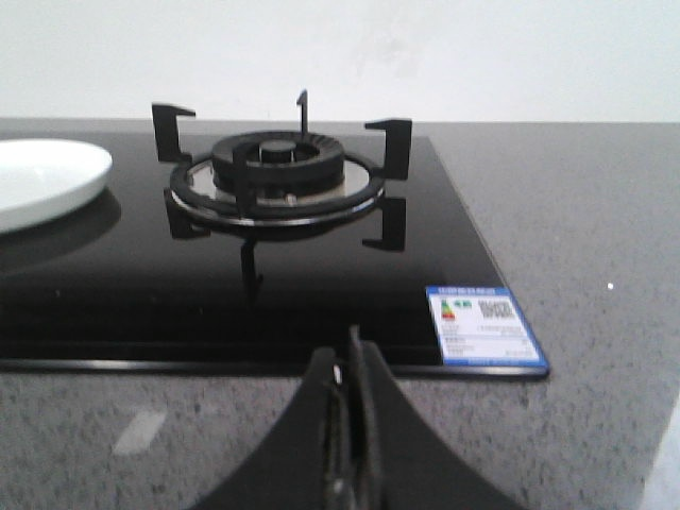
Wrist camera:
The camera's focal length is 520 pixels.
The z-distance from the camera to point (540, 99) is 68 centimetres.
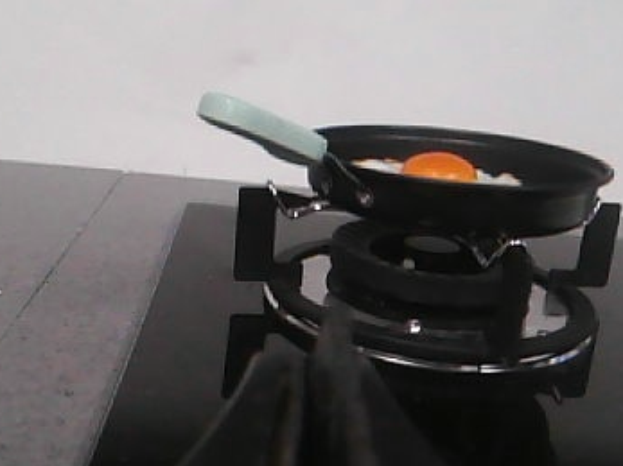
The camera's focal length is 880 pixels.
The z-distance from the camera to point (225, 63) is 71 centimetres.
